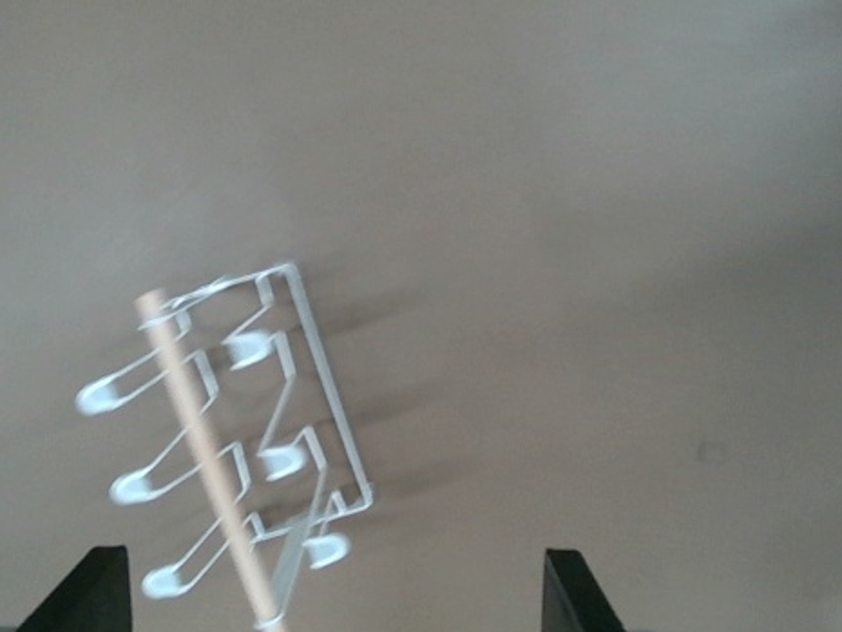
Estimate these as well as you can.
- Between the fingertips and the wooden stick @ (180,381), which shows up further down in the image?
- The fingertips.
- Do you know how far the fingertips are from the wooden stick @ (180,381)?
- Approx. 30.2 centimetres.
